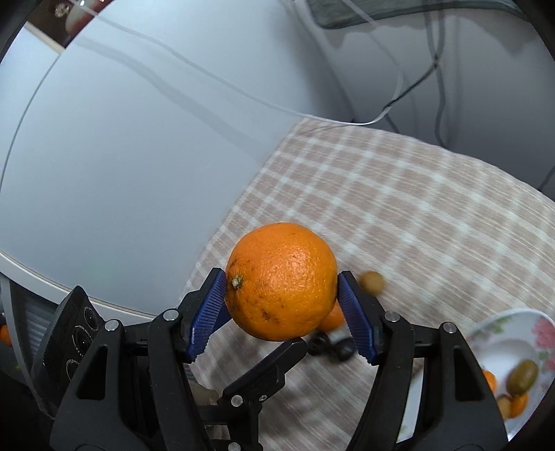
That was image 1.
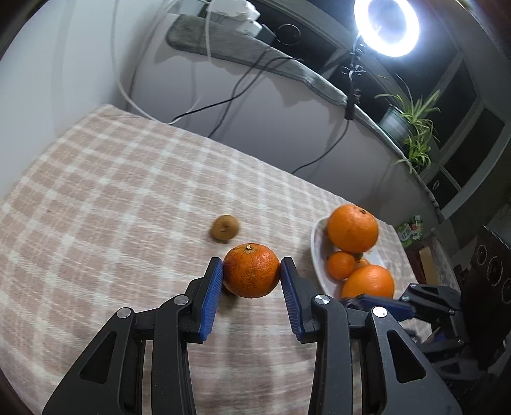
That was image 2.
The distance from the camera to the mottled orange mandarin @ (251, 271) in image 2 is 11.6 centimetres.
